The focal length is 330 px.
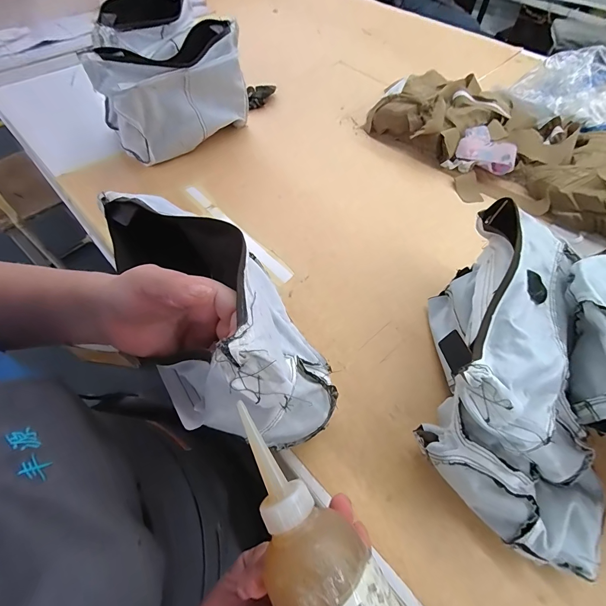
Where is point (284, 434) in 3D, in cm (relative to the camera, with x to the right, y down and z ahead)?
(-1.8, 12.6, 31.6)

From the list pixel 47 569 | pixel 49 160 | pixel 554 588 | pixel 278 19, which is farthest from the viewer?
pixel 278 19

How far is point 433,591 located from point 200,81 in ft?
2.63

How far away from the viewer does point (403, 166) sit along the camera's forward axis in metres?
0.69

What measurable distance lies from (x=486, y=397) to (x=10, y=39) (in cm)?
143.6

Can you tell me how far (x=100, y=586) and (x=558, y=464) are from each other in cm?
38.0

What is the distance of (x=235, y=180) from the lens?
650mm

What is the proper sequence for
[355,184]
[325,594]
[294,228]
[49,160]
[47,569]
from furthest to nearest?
[49,160], [355,184], [294,228], [47,569], [325,594]

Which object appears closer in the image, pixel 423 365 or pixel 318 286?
pixel 423 365

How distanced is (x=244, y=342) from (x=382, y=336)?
0.30m

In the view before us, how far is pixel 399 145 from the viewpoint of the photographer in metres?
0.73

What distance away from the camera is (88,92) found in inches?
35.85

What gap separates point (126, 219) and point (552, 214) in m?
0.69

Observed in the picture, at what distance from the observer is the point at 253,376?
21.1 cm

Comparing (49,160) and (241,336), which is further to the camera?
(49,160)

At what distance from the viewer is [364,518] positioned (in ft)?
1.10

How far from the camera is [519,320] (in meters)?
0.32

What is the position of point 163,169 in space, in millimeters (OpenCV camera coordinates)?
(-286, -274, 674)

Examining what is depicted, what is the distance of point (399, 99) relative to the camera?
2.320ft

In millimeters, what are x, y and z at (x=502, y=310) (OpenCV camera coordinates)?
(194, 7, 319)

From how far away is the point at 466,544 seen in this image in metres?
0.33

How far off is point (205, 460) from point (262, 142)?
0.63 meters
